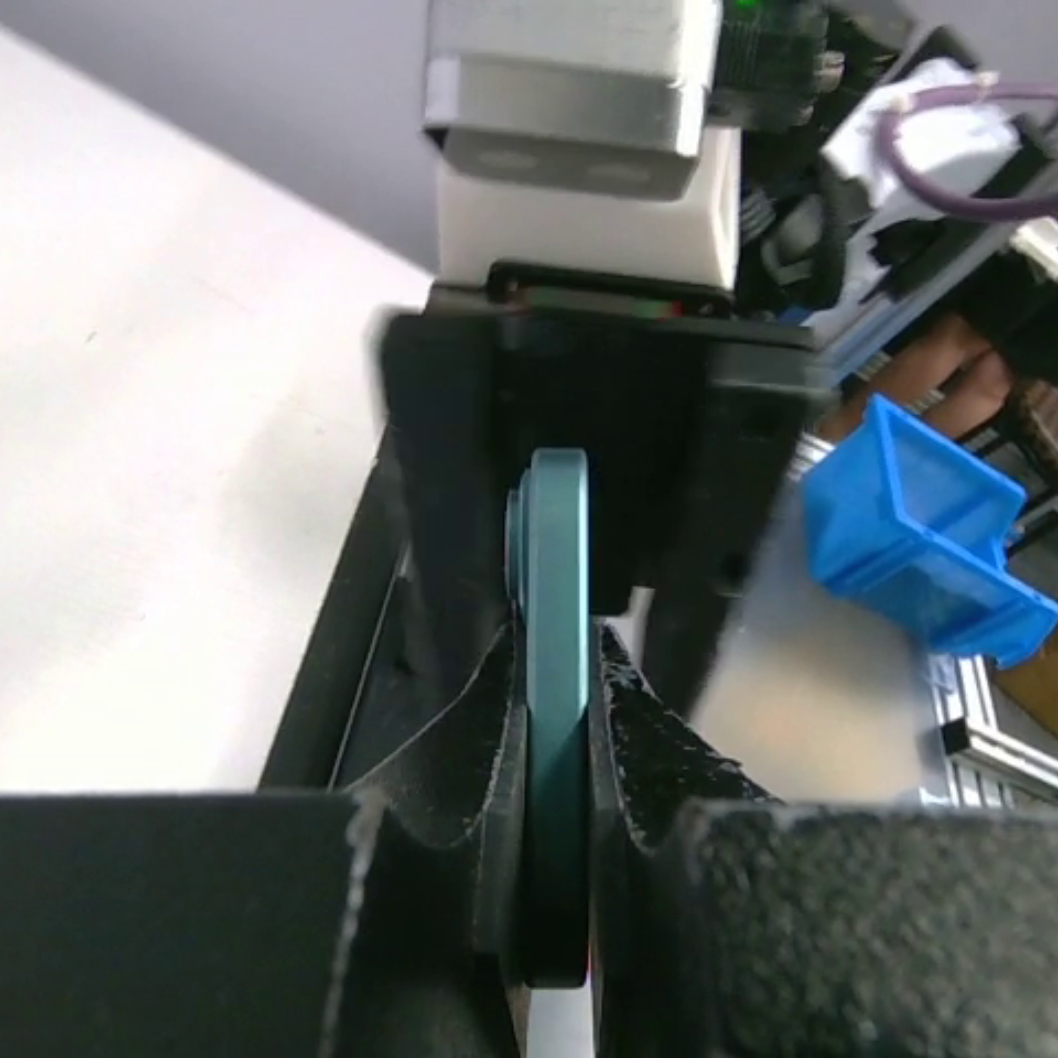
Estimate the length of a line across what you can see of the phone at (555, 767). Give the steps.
Actual span ≈ 6.8 cm
Opposite edges: (548, 448), (561, 986)
Span in the image = sqrt((561 - 548)^2 + (986 - 448)^2) = 538 px
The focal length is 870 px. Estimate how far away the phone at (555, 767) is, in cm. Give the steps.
Depth = focal length * actual span / span in the image = 870 * 6.8 / 538 = 11.0 cm
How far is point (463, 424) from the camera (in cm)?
17.1
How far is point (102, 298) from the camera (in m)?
0.530
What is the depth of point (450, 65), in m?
0.126
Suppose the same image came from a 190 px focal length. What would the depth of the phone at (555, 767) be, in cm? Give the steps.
Depth = focal length * actual span / span in the image = 190 * 6.8 / 538 = 2.4 cm
